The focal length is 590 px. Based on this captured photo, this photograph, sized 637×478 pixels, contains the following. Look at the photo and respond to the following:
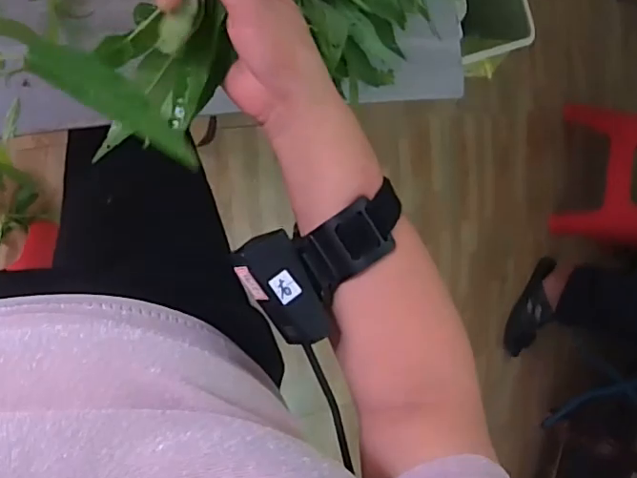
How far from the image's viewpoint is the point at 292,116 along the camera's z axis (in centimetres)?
34.2

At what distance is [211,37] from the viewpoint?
33.4 cm

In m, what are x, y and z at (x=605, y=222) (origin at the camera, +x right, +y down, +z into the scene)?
(0.760, -0.035, 1.396)

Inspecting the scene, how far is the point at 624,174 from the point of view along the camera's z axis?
1.405 meters

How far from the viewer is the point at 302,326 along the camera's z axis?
34.4 cm

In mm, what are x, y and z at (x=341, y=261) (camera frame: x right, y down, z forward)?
(13, 13, 345)

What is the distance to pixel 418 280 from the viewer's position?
351 mm

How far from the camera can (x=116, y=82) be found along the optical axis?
25.5 cm

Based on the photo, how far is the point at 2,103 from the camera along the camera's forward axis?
382 mm

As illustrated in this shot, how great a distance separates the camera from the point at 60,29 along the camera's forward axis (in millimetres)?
404

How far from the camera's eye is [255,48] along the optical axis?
323 mm

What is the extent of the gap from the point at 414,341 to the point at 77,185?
1.038ft

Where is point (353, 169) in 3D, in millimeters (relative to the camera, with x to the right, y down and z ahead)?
(21, -40, 344)
